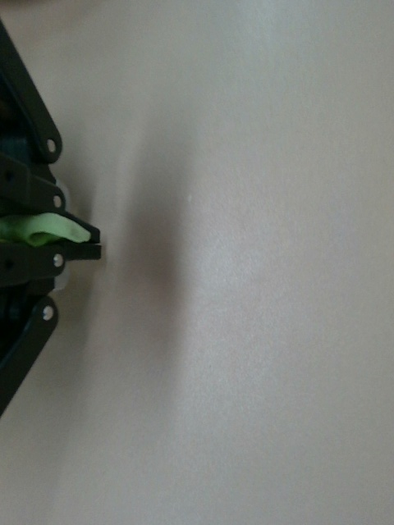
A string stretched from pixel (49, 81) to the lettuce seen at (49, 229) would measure 0.121 metres.
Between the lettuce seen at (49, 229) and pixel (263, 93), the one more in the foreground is the lettuce seen at (49, 229).
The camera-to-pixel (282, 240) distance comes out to 0.179 metres.
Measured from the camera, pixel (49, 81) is 0.185 metres away.
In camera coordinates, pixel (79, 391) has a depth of 0.175 metres.
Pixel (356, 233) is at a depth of 0.179 metres.
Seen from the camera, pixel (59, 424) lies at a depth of 0.174 metres.
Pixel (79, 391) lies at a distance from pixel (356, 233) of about 0.178 metres.
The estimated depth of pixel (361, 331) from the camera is 0.175 metres.
